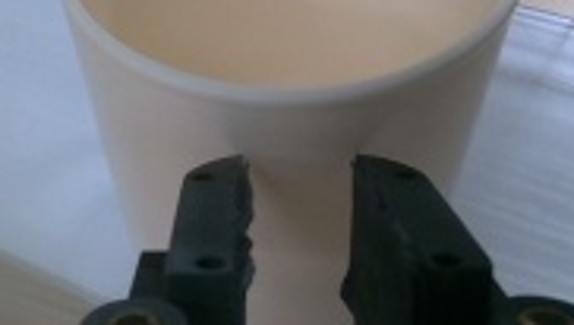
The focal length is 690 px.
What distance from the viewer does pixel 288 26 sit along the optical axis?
0.18 meters

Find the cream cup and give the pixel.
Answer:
(291, 55)

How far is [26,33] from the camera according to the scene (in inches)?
9.36

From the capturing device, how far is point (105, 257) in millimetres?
184

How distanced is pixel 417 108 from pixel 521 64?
14.4 centimetres

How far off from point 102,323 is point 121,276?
0.12 metres

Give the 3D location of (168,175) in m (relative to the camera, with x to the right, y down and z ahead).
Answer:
(-0.020, 0.002, 0.114)

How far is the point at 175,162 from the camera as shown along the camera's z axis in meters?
0.11

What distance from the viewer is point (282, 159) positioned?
100 millimetres

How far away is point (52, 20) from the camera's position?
0.792 ft

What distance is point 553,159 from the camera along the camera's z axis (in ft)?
0.67

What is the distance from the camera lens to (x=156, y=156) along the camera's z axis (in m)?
0.11

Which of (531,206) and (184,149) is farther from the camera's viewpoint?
(531,206)

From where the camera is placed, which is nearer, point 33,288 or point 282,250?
point 282,250

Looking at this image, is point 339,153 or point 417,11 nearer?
point 339,153

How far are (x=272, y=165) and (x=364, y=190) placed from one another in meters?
0.01

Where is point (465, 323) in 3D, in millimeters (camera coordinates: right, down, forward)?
(19, 18, 76)
